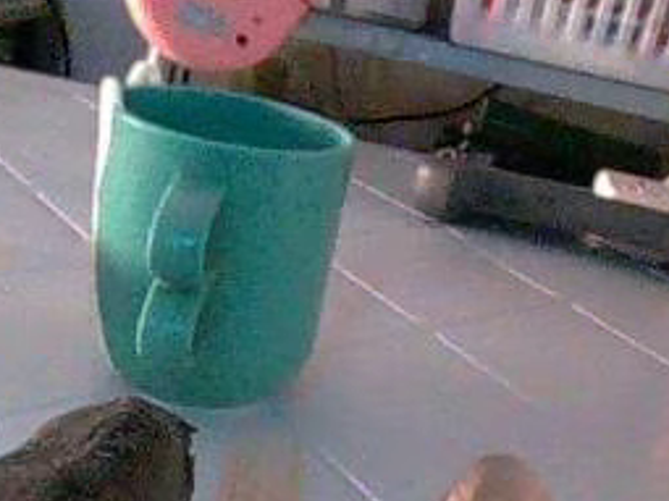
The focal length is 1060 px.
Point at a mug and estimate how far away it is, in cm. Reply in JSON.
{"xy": [219, 192], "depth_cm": 30.0}
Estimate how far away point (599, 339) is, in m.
0.501
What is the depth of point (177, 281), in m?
0.292
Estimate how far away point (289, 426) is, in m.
0.356
